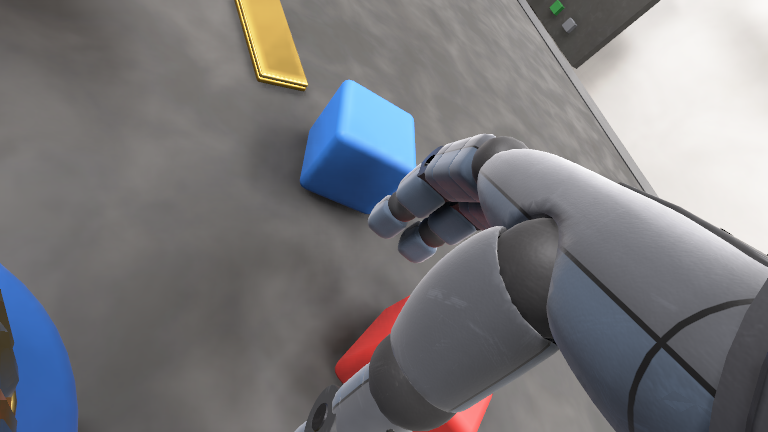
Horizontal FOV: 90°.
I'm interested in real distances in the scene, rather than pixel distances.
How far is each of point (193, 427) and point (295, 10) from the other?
0.293 meters

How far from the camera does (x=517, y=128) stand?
462 mm

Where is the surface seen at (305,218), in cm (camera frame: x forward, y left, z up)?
(21.1, 4.3, -0.1)

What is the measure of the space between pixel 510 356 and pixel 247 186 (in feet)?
0.541

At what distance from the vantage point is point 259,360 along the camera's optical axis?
0.161 m

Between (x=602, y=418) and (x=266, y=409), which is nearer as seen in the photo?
(x=266, y=409)

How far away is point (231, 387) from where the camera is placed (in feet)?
0.493

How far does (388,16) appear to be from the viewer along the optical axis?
0.405m

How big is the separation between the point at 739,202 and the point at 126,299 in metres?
2.237

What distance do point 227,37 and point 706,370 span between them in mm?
278

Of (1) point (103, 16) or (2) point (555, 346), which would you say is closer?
(2) point (555, 346)

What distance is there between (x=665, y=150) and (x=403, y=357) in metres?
2.267

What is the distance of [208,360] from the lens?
150mm

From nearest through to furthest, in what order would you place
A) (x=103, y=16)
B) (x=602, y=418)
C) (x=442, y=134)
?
(x=103, y=16), (x=602, y=418), (x=442, y=134)

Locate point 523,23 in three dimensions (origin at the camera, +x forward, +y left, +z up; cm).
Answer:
(75.5, -27.3, 37.7)

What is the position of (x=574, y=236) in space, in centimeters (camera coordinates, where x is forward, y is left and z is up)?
(6.3, -3.1, -0.3)

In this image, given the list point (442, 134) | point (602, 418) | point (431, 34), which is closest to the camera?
point (602, 418)

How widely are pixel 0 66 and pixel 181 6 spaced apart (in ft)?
0.353

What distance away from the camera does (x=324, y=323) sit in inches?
7.36

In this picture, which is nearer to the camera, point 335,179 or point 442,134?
point 335,179

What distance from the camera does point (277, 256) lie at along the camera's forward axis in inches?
7.48

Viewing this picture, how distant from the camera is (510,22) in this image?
0.698 metres

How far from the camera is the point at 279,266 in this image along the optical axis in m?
0.188
